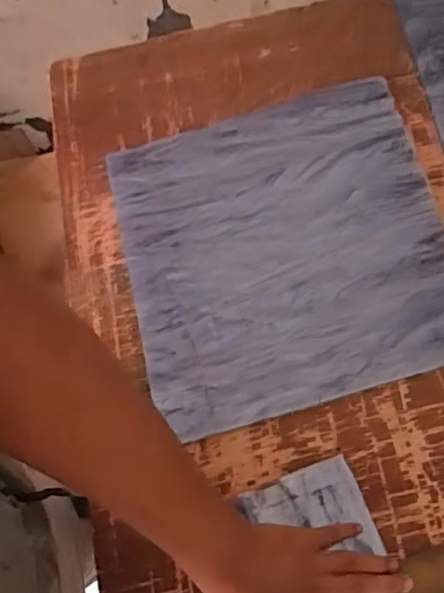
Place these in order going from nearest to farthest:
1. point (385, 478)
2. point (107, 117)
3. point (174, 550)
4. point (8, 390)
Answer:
point (8, 390) → point (174, 550) → point (385, 478) → point (107, 117)

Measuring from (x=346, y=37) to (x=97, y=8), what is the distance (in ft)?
2.032

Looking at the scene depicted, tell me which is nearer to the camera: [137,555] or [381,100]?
[137,555]

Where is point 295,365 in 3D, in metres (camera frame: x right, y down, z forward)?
(0.084, 0.078, 0.594)

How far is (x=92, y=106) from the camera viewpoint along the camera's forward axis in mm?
845

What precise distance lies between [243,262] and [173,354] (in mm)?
138

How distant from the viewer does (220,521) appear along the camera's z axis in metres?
0.376

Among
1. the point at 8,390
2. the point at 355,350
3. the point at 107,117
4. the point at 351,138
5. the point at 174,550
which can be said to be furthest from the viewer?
the point at 107,117

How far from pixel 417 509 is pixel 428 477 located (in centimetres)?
3.5

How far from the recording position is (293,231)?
67.9 cm

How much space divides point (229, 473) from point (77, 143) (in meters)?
0.505

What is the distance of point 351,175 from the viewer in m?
0.698

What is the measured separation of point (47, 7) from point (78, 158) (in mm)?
585

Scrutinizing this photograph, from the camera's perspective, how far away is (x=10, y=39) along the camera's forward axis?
129.1 cm

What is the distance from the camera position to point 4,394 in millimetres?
305

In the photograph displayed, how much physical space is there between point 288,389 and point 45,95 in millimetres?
1067

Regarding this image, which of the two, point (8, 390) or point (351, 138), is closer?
point (8, 390)

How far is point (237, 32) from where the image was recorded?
860 mm

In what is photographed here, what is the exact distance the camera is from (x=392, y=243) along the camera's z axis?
0.642m

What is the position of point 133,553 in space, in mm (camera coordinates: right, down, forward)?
(-85, 258, 539)

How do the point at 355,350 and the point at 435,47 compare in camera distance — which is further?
the point at 435,47

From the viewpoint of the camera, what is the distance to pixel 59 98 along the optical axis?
0.872 metres

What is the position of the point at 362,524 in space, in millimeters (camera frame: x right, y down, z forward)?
(138, 223, 497)
